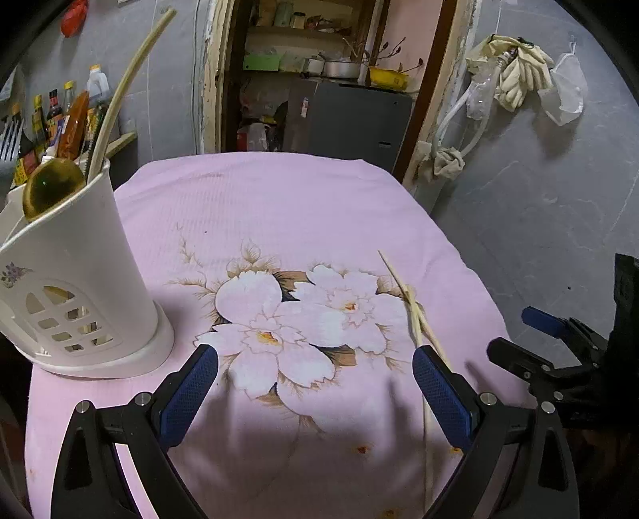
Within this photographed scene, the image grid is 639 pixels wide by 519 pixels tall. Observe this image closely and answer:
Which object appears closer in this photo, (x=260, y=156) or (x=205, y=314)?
(x=205, y=314)

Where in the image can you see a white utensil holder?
[76, 288]

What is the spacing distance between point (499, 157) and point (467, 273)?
0.58m

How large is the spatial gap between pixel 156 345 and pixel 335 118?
109.0 cm

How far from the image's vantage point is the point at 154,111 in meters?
0.45

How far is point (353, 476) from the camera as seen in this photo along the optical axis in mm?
108

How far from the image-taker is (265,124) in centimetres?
140.4

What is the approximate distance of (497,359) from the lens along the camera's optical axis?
5.02 inches

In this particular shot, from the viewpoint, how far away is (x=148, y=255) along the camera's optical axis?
192 mm

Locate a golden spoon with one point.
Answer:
(52, 188)

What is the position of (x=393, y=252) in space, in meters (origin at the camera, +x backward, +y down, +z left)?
(-0.260, -0.029, -0.086)

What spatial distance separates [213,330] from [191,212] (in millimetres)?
144

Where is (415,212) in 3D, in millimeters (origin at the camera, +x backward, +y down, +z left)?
(-339, -99, -150)

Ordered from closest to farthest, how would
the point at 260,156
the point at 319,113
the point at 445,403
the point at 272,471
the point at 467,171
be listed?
the point at 445,403 → the point at 272,471 → the point at 260,156 → the point at 467,171 → the point at 319,113

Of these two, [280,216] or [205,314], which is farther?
[280,216]

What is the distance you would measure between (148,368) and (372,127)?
1198mm

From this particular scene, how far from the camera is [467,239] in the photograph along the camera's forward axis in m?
0.72

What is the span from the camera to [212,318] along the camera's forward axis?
17.2 centimetres

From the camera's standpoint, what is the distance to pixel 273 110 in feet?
4.80
